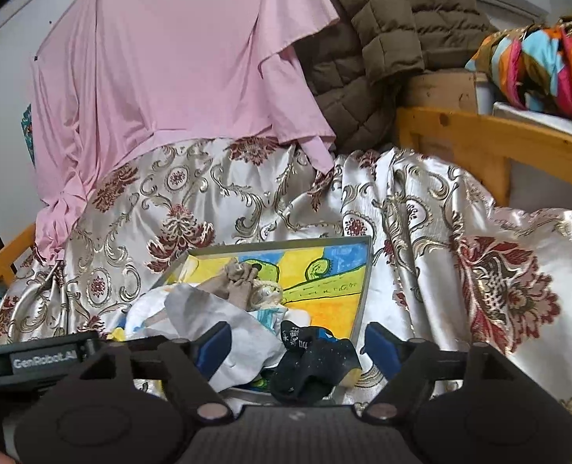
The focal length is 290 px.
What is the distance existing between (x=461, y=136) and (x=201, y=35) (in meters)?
0.877

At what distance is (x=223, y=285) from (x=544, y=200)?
1.414ft

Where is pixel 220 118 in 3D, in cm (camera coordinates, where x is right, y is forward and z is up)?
(-21.5, 88.5, 37.5)

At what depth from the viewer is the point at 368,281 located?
1.133ft

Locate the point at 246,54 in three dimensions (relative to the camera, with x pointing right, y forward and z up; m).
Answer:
(-0.137, 0.842, 0.603)

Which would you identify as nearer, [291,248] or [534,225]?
[534,225]

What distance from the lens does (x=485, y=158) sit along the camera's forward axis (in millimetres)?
357

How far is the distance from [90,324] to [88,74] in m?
0.926

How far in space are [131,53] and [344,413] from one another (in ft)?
3.743

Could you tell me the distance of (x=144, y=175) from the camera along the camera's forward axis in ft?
2.072

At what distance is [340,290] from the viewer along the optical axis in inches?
14.05

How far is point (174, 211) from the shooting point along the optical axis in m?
0.570

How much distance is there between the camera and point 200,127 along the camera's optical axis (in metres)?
0.878

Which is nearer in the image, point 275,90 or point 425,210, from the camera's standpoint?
point 425,210

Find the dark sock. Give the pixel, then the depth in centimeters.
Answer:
(314, 364), 20.0 centimeters

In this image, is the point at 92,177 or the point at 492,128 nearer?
the point at 492,128

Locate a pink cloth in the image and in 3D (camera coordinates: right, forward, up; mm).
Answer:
[170, 63], at (-399, 820, 586)

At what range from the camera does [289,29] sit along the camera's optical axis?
589 millimetres

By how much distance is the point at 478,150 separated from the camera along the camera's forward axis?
0.367 meters
